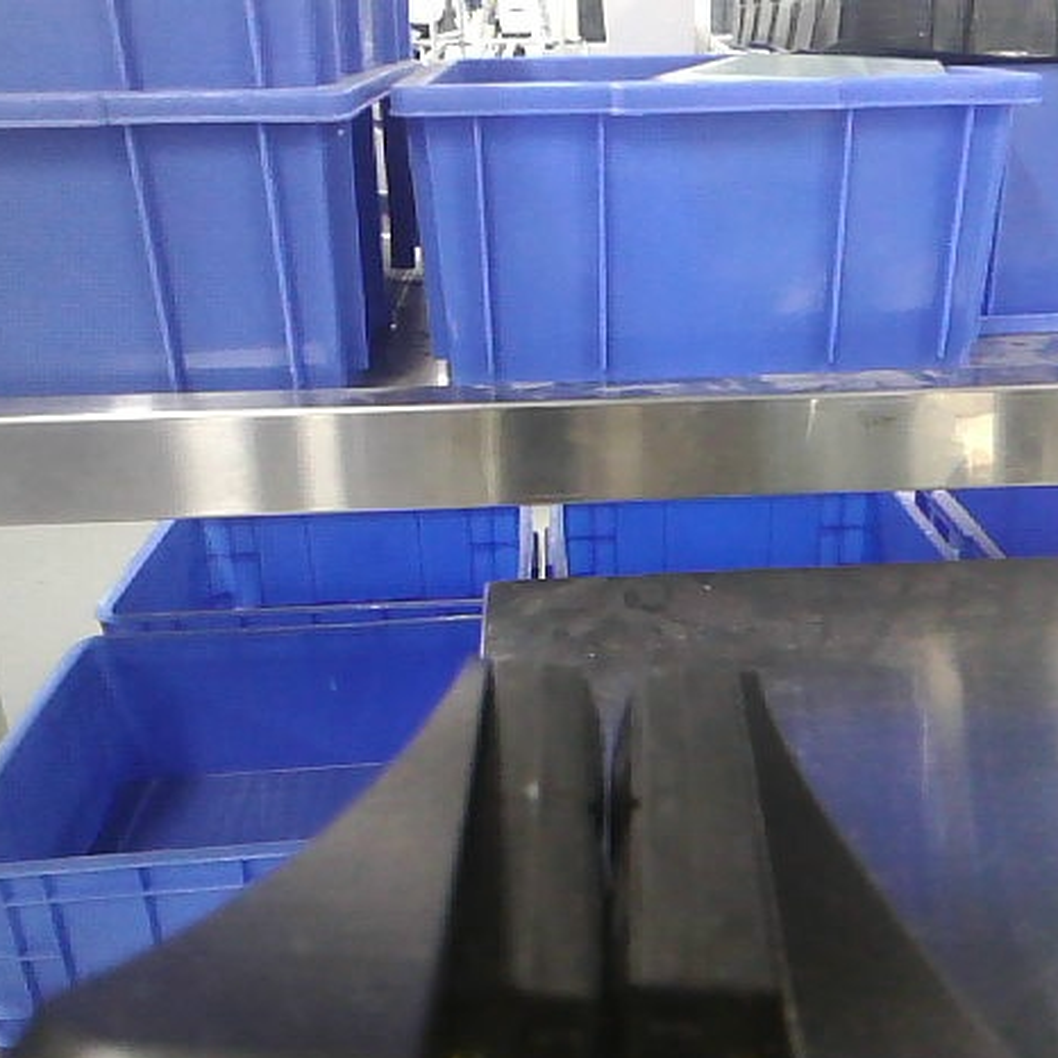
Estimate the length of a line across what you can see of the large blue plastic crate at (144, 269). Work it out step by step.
Physical size ≈ 16.1 cm
Endpoints: (140, 94), (148, 391)
Size in pixels = √((148 − 140)² + (391 − 94)²) = 297 px
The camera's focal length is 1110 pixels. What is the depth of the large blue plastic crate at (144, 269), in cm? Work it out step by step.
Distance = focal length × physical size / size in pixels = 1110 × 16.1 / 297 = 60.2 cm
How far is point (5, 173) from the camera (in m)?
0.58
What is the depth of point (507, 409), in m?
0.60
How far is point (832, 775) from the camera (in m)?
0.47
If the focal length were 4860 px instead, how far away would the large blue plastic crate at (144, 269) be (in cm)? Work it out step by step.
Distance = focal length × physical size / size in pixels = 4860 × 16.1 / 297 = 263.5 cm
